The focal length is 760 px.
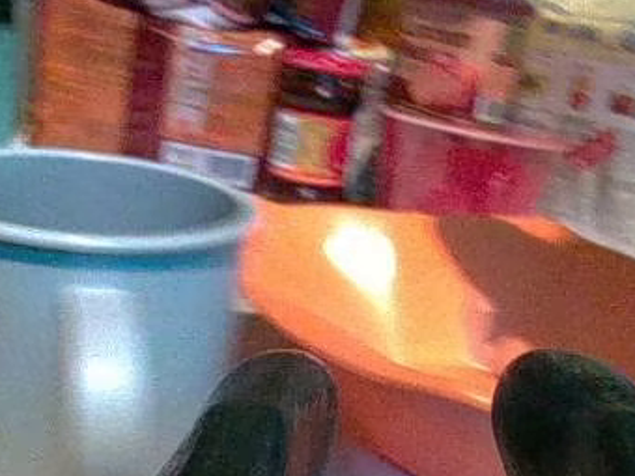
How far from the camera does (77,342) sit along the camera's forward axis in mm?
149

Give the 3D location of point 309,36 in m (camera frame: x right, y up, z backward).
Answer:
(-0.005, 0.135, -0.531)

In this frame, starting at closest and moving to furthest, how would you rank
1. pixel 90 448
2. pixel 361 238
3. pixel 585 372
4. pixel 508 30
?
pixel 585 372
pixel 90 448
pixel 361 238
pixel 508 30

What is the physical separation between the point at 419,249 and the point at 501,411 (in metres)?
0.213

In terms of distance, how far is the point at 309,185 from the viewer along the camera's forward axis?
1.690 feet

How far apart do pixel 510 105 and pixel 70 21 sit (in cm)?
28.8

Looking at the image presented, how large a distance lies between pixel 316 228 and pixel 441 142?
0.192 metres

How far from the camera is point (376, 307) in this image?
29.1cm

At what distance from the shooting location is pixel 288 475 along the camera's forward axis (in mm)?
69

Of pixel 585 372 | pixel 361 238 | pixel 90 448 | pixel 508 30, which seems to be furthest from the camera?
pixel 508 30

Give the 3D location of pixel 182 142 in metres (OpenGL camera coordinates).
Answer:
(-0.092, 0.064, -0.535)

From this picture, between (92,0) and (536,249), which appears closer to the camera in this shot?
(536,249)

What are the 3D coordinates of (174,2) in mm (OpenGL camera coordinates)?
(-92, 151, -513)

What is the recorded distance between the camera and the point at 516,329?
30.0 centimetres

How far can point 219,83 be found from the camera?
1.715 feet

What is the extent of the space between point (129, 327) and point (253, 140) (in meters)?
0.395

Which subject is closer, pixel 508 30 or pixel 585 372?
pixel 585 372

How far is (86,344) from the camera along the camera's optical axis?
150 millimetres

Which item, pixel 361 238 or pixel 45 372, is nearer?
pixel 45 372

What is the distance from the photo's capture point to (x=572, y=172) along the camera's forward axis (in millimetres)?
548

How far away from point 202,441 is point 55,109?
0.490 meters

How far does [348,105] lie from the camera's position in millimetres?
510
